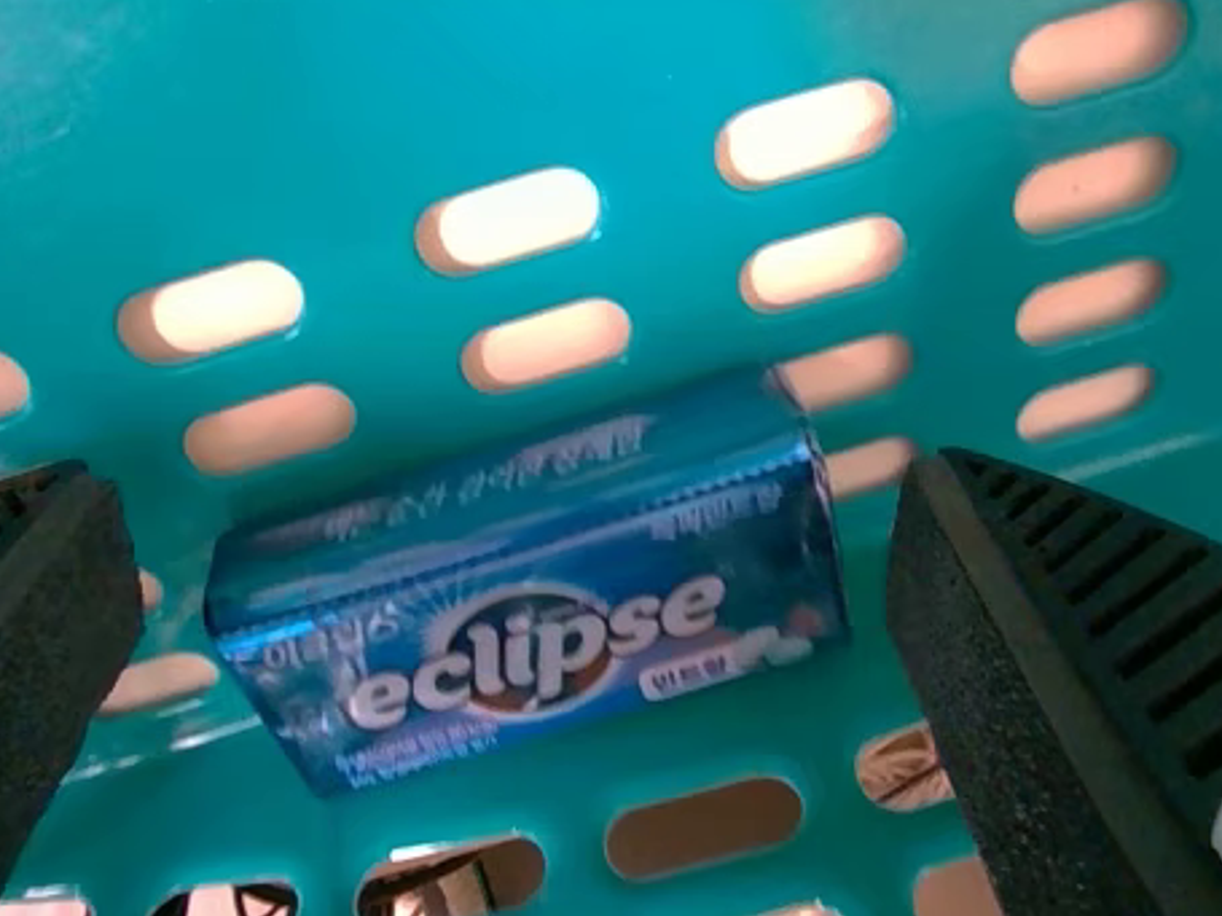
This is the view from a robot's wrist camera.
Planning a pinch grasp on the small blue box: how wide is it?
Options: 0.069 m | 0.038 m | 0.021 m | 0.125 m

0.038 m

How long do you think the small blue box is?
Options: 0.076 m | 0.035 m

0.076 m

How much is the distance from the small blue box located at (624, 560) to the basket located at (995, 100)?
Options: 0.073 m | 0.022 m | 0.040 m | 0.012 m

0.073 m

depth from camera for the small blue box
Options: 0.036 m | 0.128 m | 0.084 m | 0.055 m

0.128 m

